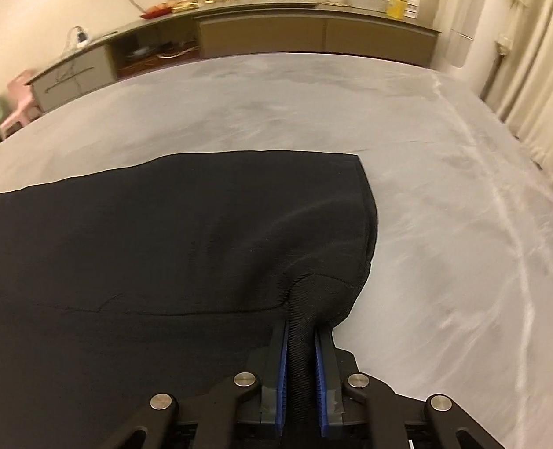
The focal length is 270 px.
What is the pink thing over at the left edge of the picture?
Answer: It looks like a pink plastic chair, only partly in view.
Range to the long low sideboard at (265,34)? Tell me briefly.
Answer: Roughly 1226 millimetres from the viewpoint.
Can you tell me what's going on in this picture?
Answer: A gripper with two dark jaws is holding the edge of a piece of black fabric that lies on a grey, marble-patterned surface. Behind it is a long, low piece of furniture with things on top, with a pink chair off to the left and pale curtains on the right.
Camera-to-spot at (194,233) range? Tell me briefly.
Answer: Its depth is about 169 millimetres.
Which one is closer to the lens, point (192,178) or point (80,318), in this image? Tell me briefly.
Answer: Point (80,318) is nearer.
